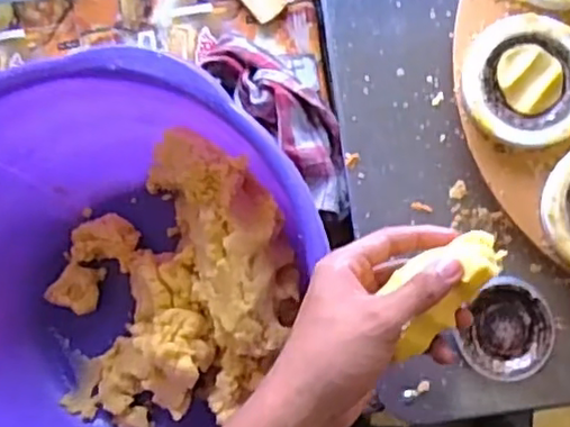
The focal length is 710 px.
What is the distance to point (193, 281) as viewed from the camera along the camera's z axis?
0.61 metres

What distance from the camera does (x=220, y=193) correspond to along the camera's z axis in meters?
0.58

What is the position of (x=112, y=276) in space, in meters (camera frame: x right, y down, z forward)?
(-0.155, 0.059, 0.674)

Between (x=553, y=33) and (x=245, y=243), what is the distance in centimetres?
28.8

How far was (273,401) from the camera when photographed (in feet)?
1.29

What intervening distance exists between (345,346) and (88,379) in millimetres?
358

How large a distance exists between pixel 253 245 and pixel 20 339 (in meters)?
0.24

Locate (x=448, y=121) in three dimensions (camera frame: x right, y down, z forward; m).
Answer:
(0.139, -0.078, 0.590)

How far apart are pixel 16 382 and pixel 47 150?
7.93 inches

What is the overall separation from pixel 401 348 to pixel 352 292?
2.02 inches

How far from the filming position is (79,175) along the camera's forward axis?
658 mm

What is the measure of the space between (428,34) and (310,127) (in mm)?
130

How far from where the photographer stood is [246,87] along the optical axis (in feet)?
2.10

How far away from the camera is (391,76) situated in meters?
0.60

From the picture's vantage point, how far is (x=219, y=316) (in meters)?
0.58

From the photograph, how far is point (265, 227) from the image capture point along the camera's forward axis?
0.57 m

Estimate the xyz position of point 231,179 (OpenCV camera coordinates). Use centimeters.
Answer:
(-4.1, -2.7, 57.9)

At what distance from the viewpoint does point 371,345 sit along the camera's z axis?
0.40m
